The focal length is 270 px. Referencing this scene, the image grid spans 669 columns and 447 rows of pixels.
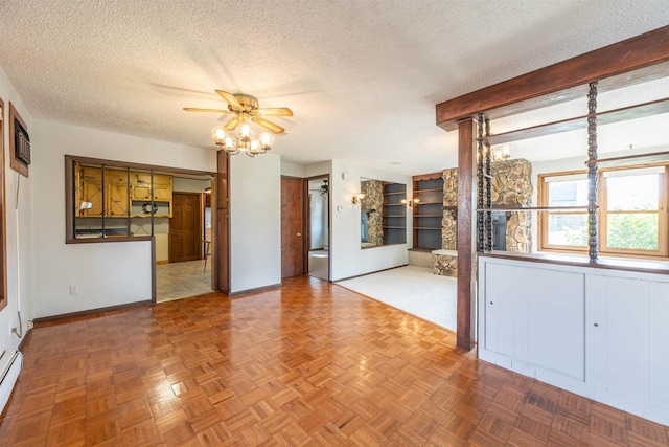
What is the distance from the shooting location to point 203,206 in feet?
25.8

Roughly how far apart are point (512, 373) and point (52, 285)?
512cm

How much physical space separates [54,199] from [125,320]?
1.74 meters

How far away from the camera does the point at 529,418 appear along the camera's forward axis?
173 cm

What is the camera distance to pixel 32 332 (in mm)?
2957

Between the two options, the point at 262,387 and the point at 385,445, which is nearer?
the point at 385,445

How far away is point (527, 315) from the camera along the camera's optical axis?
87.7 inches

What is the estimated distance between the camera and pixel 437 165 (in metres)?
6.04

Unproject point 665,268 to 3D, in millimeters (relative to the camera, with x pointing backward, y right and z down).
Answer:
(-1727, 2139, 291)

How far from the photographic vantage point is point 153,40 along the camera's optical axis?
1.73 meters

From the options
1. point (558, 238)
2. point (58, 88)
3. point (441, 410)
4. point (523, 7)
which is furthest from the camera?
point (558, 238)

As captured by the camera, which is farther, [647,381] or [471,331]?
[471,331]

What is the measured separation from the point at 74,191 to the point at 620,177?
841 centimetres

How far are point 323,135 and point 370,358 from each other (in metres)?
2.83

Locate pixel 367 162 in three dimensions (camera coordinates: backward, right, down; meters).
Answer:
(-5.66, 0.70, -1.28)

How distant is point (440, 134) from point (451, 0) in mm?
2403

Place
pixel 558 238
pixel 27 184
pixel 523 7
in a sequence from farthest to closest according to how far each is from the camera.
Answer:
pixel 558 238 > pixel 27 184 > pixel 523 7

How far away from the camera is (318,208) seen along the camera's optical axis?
764cm

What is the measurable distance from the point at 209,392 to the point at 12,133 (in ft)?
9.42

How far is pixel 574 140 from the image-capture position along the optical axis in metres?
4.02

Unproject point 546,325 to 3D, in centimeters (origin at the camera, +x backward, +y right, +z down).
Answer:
(-213, 169, 81)

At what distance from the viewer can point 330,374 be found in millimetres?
2201
